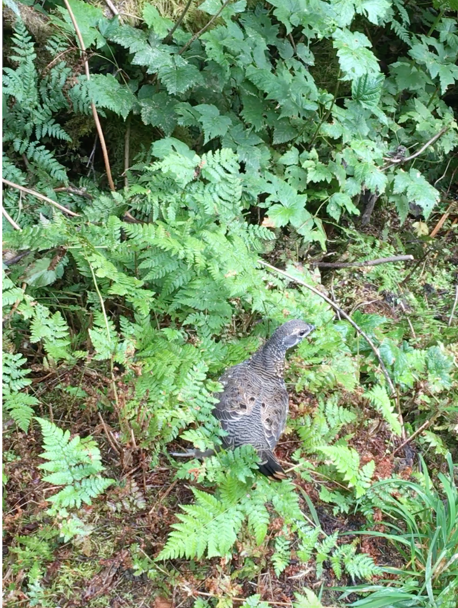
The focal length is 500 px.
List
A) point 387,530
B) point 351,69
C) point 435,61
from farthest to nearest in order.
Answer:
point 435,61 → point 351,69 → point 387,530

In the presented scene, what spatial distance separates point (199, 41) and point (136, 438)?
3.02 metres

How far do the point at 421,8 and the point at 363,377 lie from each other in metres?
4.14

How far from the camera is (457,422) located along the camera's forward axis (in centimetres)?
344

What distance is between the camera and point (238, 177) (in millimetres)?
3862

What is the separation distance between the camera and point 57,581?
7.84 feet

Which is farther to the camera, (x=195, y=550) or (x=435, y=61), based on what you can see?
(x=435, y=61)

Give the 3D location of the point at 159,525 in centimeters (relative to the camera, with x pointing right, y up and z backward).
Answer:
(-37, -118, -263)

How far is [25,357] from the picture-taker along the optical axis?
3.23 metres

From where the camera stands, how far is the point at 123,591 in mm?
2441

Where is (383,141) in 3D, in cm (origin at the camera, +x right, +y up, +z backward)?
(158, 167, -506)

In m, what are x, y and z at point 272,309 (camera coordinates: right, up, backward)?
(0.30, -0.04, -3.34)

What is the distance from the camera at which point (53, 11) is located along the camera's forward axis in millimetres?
3738

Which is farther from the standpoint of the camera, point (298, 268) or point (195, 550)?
point (298, 268)

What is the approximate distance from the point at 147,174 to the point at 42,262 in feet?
3.47

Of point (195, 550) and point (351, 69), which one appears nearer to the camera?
point (195, 550)

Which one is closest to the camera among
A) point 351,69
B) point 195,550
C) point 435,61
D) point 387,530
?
point 195,550

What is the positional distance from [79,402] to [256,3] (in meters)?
3.50

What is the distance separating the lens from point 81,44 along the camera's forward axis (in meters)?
3.46

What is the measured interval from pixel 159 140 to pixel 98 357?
1.77 m

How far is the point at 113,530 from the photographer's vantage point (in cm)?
260

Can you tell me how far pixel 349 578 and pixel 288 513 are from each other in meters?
0.63

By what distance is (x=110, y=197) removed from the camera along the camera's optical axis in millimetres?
3845
